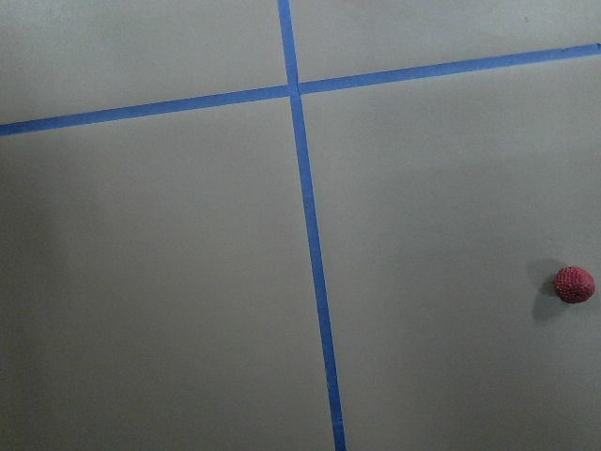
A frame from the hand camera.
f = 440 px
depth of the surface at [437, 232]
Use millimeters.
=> 384 millimeters
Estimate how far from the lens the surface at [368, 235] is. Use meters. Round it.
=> 0.39 meters
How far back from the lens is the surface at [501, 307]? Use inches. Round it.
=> 15 inches
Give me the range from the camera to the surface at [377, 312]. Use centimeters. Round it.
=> 39 centimeters
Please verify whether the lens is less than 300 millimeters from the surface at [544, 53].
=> no
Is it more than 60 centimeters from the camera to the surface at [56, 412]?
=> no
